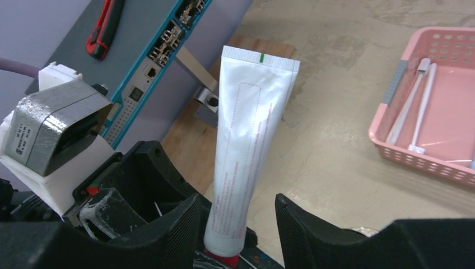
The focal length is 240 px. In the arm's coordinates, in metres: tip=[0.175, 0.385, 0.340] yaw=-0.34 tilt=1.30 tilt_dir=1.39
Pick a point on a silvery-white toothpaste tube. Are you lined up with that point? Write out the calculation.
Silvery-white toothpaste tube: pixel (257, 75)
Spot straight below the gripper: (250, 203)
Error right in the picture ≈ 0.029 m
Error up in the picture ≈ 0.066 m
Picture right, in the arm's axes = (cos(yaw), sin(yaw)) = (cos(-0.34), sin(-0.34)) = (0.943, -0.333)
Picture up, in the arm's axes = (-sin(yaw), cos(yaw)) = (0.333, 0.943)
Move = error right · picture right + error up · picture up = 0.029 · (0.943, -0.333) + 0.066 · (0.333, 0.943) = (0.049, 0.053) m
New position = tip + move = (0.175, 0.385) + (0.049, 0.053) = (0.224, 0.438) m
Length of the move = √(0.049² + 0.053²) = 0.072 m
Lined up (within 0.02 m)? 0.072 ≥ 0.02, so no
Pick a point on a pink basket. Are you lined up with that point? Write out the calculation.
Pink basket: pixel (444, 44)
Spot straight below the gripper: (250, 203)
Error right in the picture ≈ 0.230 m
Error up in the picture ≈ 0.272 m
Picture right, in the arm's axes = (cos(yaw), sin(yaw)) = (cos(-0.34), sin(-0.34)) = (0.943, -0.333)
Picture up, in the arm's axes = (-sin(yaw), cos(yaw)) = (0.333, 0.943)
Move = error right · picture right + error up · picture up = 0.230 · (0.943, -0.333) + 0.272 · (0.333, 0.943) = (0.307, 0.180) m
New position = tip + move = (0.175, 0.385) + (0.307, 0.180) = (0.482, 0.565) m
Length of the move = √(0.307² + 0.180²) = 0.356 m
Lined up (within 0.02 m)? 0.356 ≥ 0.02, so no
